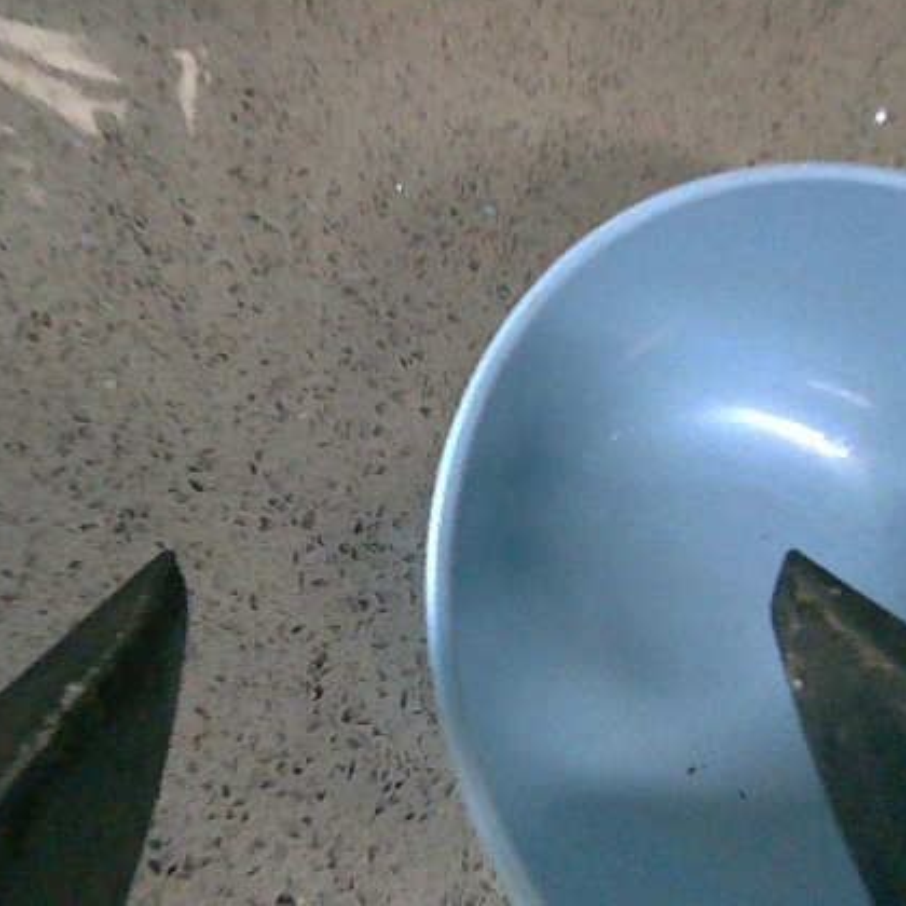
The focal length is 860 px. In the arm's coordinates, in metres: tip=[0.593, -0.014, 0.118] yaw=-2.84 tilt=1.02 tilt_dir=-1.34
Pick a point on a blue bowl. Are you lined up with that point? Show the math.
Blue bowl: at (820, 361)
Where the gripper would land if lowered straight down: (462, 589)
Gap right in the picture ≈ 0.073 m
Gap up in the picture ≈ 0.052 m
Picture right, in the arm's axes = (cos(yaw), sin(yaw)) = (cos(-2.84), sin(-2.84)) = (-0.955, -0.297)
Picture up, in the arm's axes = (-sin(yaw), cos(yaw)) = (0.297, -0.955)
Move = gap right × picture right + gap up × picture up = 0.073 × (-0.955, -0.297) + 0.052 × (0.297, -0.955) = (-0.054, -0.071) m
Goal = tip + move = (0.593, -0.014) + (-0.054, -0.071) = (0.539, -0.085) m
Distance to move = √((-0.054)² + (-0.071)²) = 0.089 m
Lined up (within 0.02 m)? 0.089 ≥ 0.02, so no
